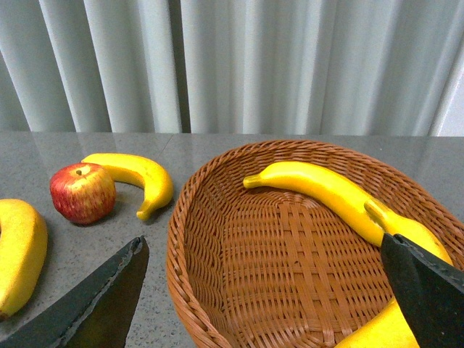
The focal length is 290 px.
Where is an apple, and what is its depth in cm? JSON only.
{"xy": [83, 188], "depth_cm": 32.8}
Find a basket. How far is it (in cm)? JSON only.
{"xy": [268, 270], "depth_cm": 28.0}
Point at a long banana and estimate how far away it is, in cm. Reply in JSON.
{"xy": [365, 213], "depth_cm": 30.3}
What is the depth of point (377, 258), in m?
0.291
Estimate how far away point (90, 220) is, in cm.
34.9
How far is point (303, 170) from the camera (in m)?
0.372
